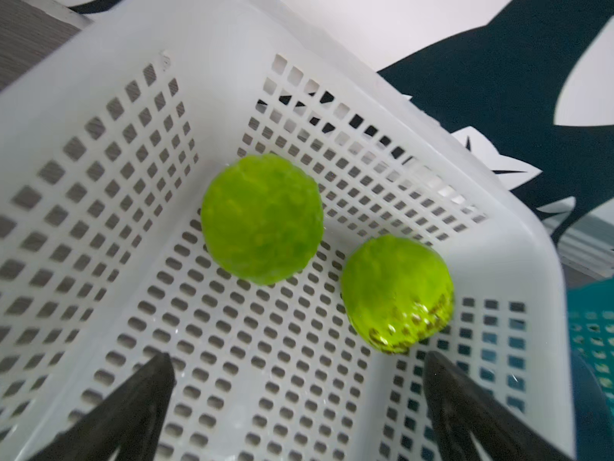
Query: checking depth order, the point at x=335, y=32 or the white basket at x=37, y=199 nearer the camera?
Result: the white basket at x=37, y=199
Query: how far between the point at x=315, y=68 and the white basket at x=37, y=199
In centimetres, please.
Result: 12.3 cm
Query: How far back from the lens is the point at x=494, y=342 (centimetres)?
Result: 17.4 cm
